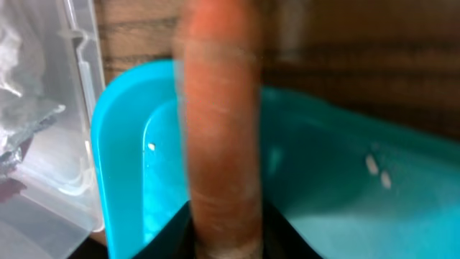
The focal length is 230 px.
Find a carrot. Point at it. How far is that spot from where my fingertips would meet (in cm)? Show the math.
Where the fingertips would meet: at (227, 213), depth ≈ 9.5 cm
Carrot: at (219, 144), depth ≈ 6.8 cm
Ahead = object depth - fingertip depth = 6.8 - 9.5 = -2.7 cm
Right of the fingertips ≈ -0.2 cm
Down from the fingertips ≈ -3.0 cm
Distance = √(ahead² + right² + down²) = √((-2.7)² + (-0.2)² + (-3.0)²) = 4.0 cm
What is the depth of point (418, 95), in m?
0.063
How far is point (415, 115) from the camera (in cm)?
6.5
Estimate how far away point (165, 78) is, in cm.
8.0
